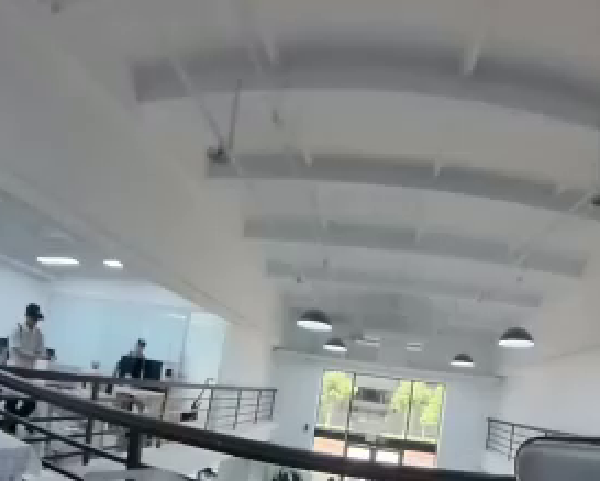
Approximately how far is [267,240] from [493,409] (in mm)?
6694

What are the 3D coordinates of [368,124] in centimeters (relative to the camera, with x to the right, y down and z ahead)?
(65.7, -118.5, 336.2)

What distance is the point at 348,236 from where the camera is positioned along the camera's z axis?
5.329 meters

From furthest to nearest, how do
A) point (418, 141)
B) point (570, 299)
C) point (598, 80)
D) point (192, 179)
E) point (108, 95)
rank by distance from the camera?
point (570, 299) > point (192, 179) > point (418, 141) > point (108, 95) > point (598, 80)

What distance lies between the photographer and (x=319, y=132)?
3.623m

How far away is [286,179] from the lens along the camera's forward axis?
415.9 centimetres

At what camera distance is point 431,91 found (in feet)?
8.144

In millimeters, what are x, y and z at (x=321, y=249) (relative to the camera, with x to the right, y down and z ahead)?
(384, 146, 5922)

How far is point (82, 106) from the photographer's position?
259.0cm

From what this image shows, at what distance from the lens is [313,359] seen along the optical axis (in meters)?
7.746

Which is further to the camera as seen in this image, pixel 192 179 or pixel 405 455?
pixel 405 455

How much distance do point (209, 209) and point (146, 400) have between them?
2799 millimetres

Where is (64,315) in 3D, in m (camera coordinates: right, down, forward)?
(-4.649, 1.203, 5.809)

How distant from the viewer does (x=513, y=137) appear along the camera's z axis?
2.921m

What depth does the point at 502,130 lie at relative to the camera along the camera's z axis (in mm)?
2900

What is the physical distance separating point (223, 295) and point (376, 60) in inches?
154.77

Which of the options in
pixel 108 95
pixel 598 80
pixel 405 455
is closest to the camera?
pixel 598 80

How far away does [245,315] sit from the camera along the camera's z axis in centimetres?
600.8

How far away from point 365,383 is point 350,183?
17.998ft

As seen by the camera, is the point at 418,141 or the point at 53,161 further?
the point at 418,141

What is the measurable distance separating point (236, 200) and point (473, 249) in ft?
12.111

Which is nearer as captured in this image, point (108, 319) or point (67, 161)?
point (67, 161)

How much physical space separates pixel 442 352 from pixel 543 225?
14.353ft
